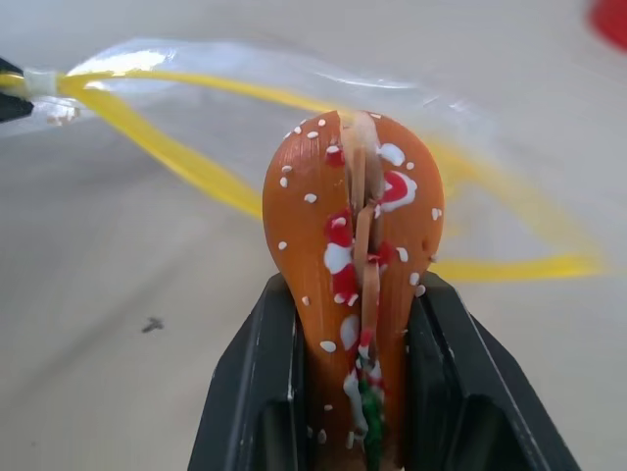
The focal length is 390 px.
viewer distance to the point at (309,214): 6.9 cm
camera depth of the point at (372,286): 6.3 cm
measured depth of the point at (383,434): 6.3 cm
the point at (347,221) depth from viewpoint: 6.6 cm
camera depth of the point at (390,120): 8.0 cm
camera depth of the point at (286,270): 7.0 cm
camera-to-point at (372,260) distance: 6.5 cm
